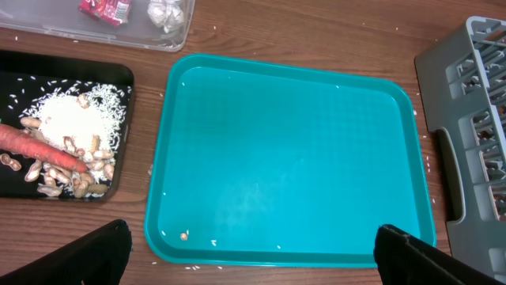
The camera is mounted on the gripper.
the black tray at (21, 66) distance from viewpoint: 0.348 metres.
jaw tip to the teal serving tray at (288, 165) distance: 0.297 metres.
the black tray at (21, 66) L/R of the gripper: Left.
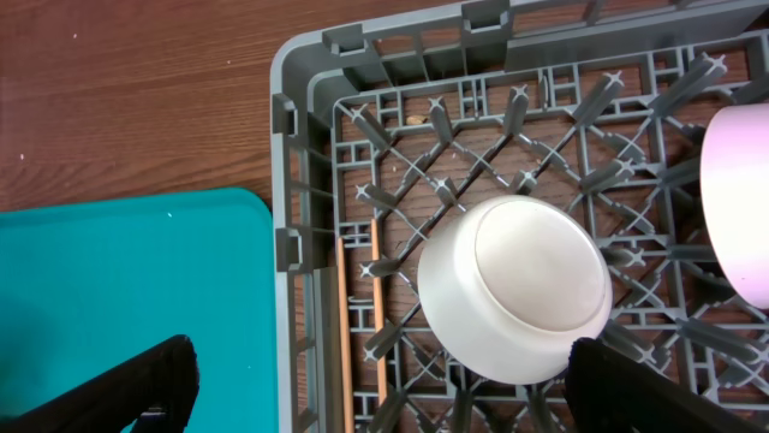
the pale pink dish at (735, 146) distance from viewpoint: 0.196 metres.
jaw tip to the white bowl at (513, 278) distance: 0.140 metres.
the dish rack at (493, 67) L/R of the gripper: Right.
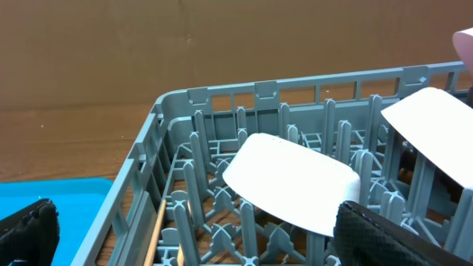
the dish rack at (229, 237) distance from viewpoint: 0.269 metres.
the dish rack L/R of the gripper: Right.
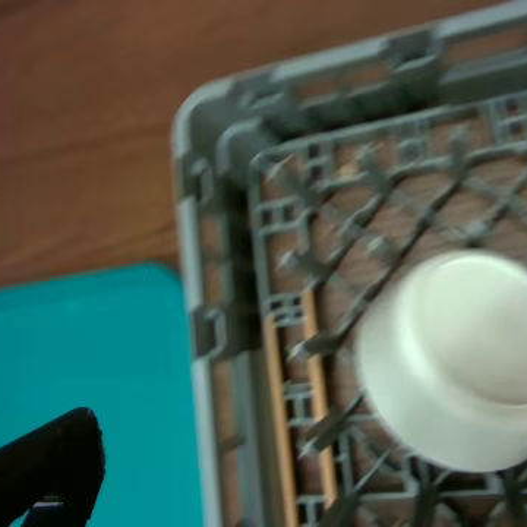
the dish rack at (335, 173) distance from viewpoint: 0.356 metres.
the white bowl at (469, 349) L/R of the gripper: Right.
